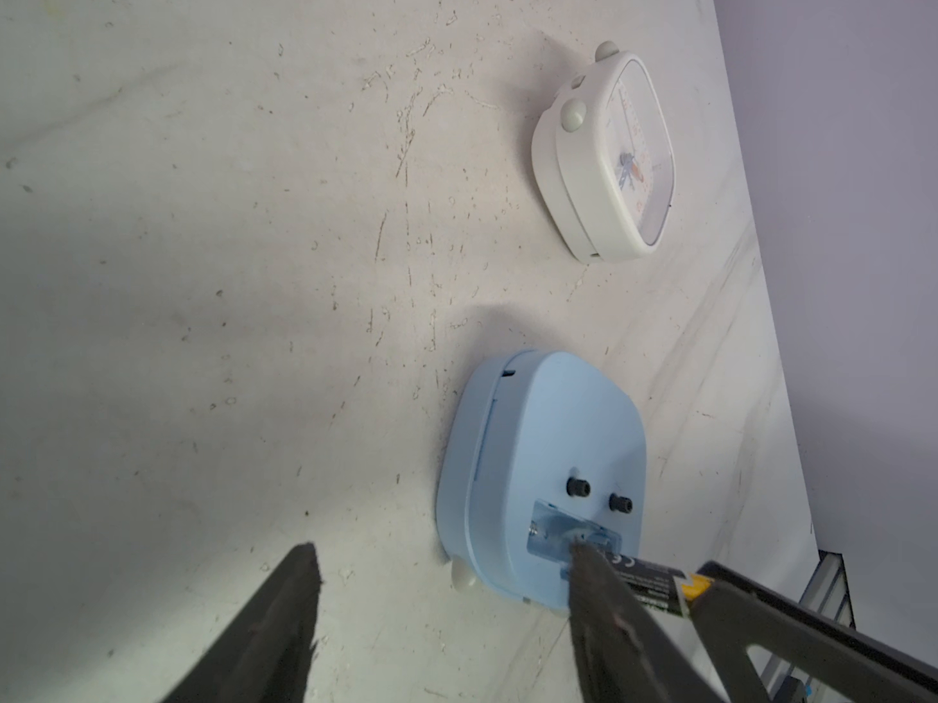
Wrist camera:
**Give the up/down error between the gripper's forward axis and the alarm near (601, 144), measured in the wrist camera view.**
Up: 6.7 cm.

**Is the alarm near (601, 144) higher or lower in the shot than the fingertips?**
Higher.

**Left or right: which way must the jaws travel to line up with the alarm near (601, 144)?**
Right.

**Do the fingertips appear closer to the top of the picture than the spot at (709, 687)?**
Yes.

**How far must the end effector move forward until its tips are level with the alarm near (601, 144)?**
15.2 cm.

